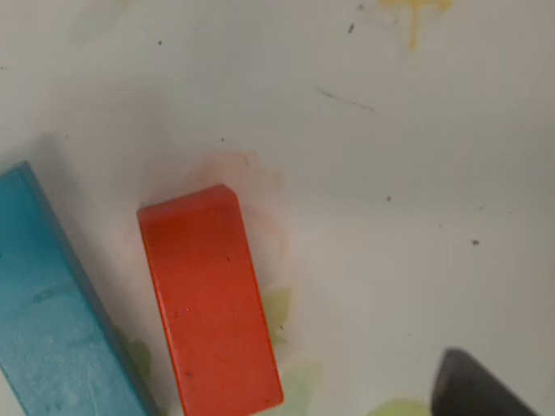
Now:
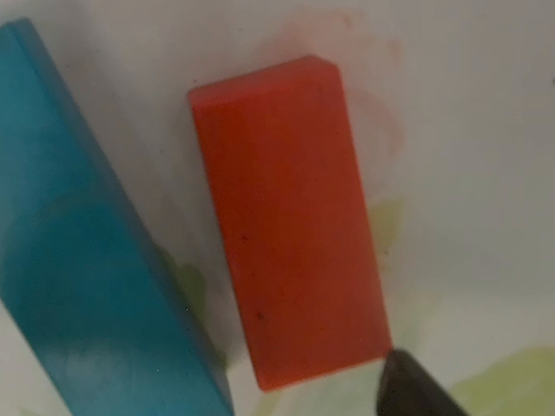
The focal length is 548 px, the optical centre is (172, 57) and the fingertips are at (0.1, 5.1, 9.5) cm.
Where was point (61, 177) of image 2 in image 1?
[48, 274]
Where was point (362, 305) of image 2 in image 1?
[263, 366]
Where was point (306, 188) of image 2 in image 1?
[218, 277]
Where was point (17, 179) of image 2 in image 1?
[17, 277]
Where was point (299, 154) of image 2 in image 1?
[212, 253]
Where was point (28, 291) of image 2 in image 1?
[21, 361]
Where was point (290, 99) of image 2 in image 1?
[206, 215]
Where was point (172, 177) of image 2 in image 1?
[125, 274]
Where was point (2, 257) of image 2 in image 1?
[4, 336]
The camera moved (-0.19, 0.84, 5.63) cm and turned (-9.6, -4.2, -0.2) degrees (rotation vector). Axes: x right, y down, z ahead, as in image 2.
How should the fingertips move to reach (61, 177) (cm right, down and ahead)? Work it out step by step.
Same point in image 1: (48, 274)
Lens distortion: small
Corrected for the turn = (48, 274) rotated by (9.6, 4.2, 0.2) degrees = (94, 171)
Disparity in x = 94 − 61 = 33 px
Pixels from centre = 94 − 172 = -78 px
Depth = (focal length × move right − pixels from centre × move ahead) ÷ disparity = (548 × (-0.19) − (-78) × 5.63) ÷ 33 = (-104.12 − (-439.14)) ÷ 33 = 335.02 ÷ 33 = 10.2 cm
Right of the camera = (x − centre x) × depth ÷ focal length = (61 − 172) × 10.2 ÷ 548 = -2.1 cm
Down from the camera = (y − centre y) × depth ÷ focal length = (177 − 57) × 10.2 ÷ 548 = 2.2 cm
From the fingertips = (right, down, depth) − fingertips = (-2.1, 2.2, 10.2) − (0.1, 5.1, 9.5) = (-2.2, -2.9, 0.7) cm
Between the fingers? no
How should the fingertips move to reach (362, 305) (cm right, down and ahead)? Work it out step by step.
Same point in image 1: (263, 366)
Lens distortion: small
Corrected for the turn = (263, 366) rotated by (9.6, 4.2, 0.2) degrees = (296, 258)
Disparity in x = 296 − 362 = -66 px
Pixels from centre = 296 − 172 = 124 px
Depth = (focal length × move right − pixels from centre × move ahead) ÷ disparity = (548 × (-0.19) − 124 × 5.63) ÷ (-66) = (-104.12 − 698.12) ÷ (-66) = -802.24 ÷ (-66) = 12.2 cm
Right of the camera ≈ 4.2 cm
Down from the camera ≈ 5.1 cm
From the fingertips = (right, down, depth) − fingertips = (4.2, 5.1, 12.2) − (0.1, 5.1, 9.5) = (4.1, 0.0, 2.7) cm
Between the fingers? no
